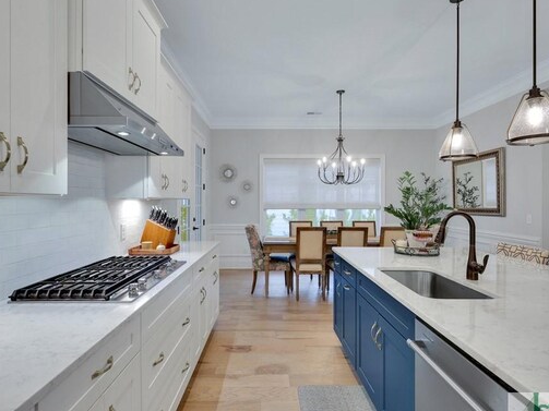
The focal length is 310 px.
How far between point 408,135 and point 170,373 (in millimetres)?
5981

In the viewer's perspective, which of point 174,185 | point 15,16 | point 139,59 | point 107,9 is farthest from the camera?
point 174,185

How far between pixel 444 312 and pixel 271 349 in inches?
77.5

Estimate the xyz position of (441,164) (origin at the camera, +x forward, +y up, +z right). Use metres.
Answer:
(5.95, 0.78, 3.14)

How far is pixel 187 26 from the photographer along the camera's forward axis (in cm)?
287

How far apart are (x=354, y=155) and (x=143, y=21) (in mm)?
4851

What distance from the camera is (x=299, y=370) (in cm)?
251

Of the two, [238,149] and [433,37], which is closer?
[433,37]

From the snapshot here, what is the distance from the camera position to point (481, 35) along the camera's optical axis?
308cm

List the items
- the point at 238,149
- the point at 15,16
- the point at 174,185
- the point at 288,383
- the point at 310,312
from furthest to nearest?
the point at 238,149 → the point at 310,312 → the point at 174,185 → the point at 288,383 → the point at 15,16

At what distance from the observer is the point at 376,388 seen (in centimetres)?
183

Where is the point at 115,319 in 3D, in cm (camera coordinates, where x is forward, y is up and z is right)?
(113, -42, -58)

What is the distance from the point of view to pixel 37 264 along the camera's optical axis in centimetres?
156

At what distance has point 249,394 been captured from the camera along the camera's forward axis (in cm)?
218

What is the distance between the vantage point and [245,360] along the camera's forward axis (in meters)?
2.63

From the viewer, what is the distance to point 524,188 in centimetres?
406

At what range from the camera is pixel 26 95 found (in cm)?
106

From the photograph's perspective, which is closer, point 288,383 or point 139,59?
point 139,59

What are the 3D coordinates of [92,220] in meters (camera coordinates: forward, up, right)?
(2.04, -0.10, -1.20)

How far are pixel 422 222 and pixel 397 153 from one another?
151 inches

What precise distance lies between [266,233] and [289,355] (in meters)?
3.57

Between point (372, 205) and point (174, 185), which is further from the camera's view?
point (372, 205)

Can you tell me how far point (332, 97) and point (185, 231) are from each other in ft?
9.67
